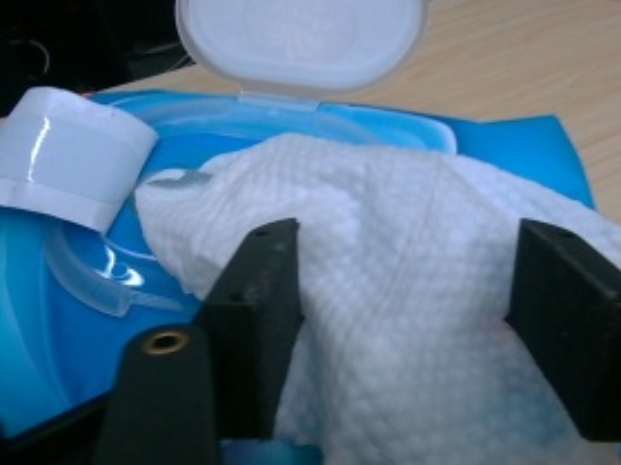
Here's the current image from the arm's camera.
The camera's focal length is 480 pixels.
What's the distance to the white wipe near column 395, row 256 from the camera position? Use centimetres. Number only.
9.6
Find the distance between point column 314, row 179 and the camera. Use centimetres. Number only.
11.2
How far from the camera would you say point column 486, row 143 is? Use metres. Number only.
0.137
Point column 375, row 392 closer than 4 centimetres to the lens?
No.
